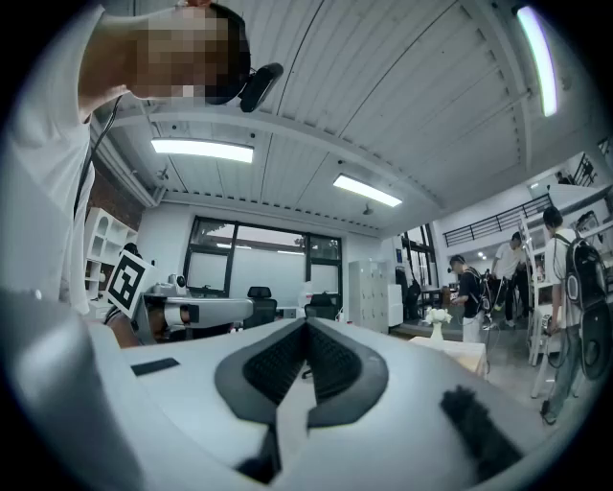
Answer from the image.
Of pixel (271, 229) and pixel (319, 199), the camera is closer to pixel (319, 199).
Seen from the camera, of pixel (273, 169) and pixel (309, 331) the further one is pixel (273, 169).
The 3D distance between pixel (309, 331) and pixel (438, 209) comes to 3.8m.
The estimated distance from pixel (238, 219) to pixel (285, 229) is 1.1m.
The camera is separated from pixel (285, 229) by 3.4m.
